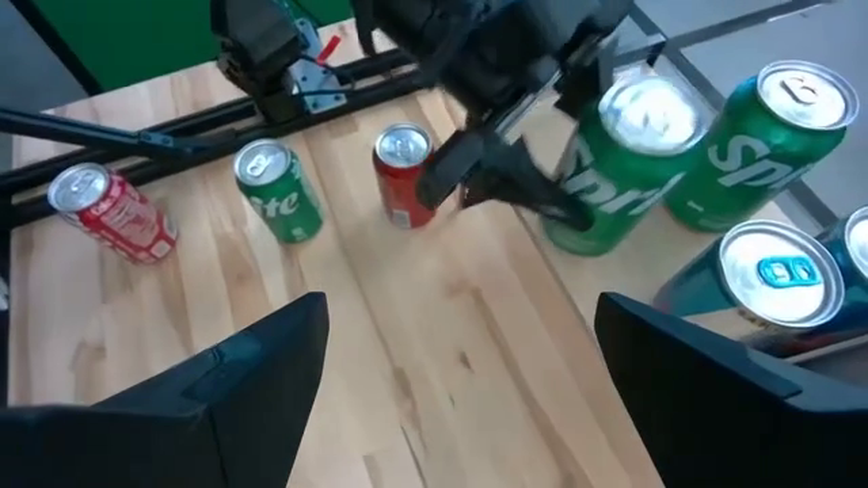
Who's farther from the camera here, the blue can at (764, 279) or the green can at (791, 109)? green can
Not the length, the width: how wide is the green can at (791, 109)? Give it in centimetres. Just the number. 6.3
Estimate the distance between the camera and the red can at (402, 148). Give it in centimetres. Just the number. 42.7
